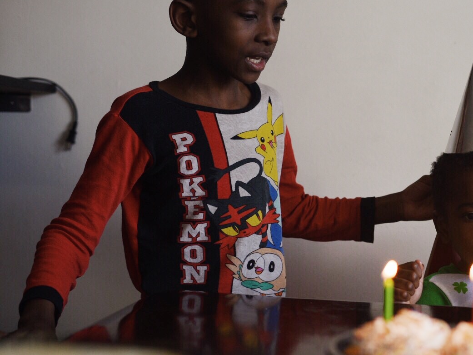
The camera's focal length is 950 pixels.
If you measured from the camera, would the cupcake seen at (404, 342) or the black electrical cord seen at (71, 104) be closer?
cupcake
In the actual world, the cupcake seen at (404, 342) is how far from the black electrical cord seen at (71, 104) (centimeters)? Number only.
127.1
